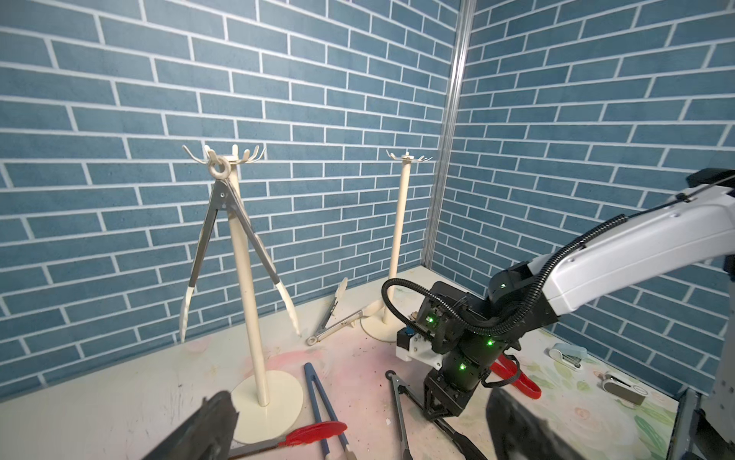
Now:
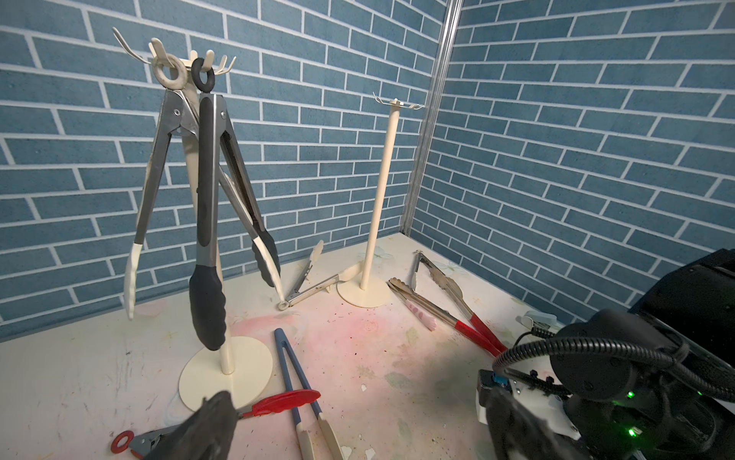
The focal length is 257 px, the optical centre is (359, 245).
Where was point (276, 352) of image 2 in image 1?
[306, 385]
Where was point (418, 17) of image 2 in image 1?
[425, 76]
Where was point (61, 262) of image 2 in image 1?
[130, 306]
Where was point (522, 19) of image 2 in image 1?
[521, 70]
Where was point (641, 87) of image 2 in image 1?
[644, 123]
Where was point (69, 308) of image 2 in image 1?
[133, 345]
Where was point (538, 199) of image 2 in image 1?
[556, 229]
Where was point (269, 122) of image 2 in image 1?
[298, 179]
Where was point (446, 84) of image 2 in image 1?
[456, 129]
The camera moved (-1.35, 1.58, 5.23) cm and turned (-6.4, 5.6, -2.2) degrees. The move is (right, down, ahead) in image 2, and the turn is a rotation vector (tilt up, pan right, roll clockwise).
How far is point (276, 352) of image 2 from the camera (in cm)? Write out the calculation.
Same point in image 1: (306, 385)
Lens distortion: small, but non-square pixels can throw off triangulation
Estimated depth ≈ 46.9 cm
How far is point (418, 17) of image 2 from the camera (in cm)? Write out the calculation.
Same point in image 1: (425, 76)
Lens distortion: small, but non-square pixels can throw off triangulation
Estimated depth ≈ 71.0 cm
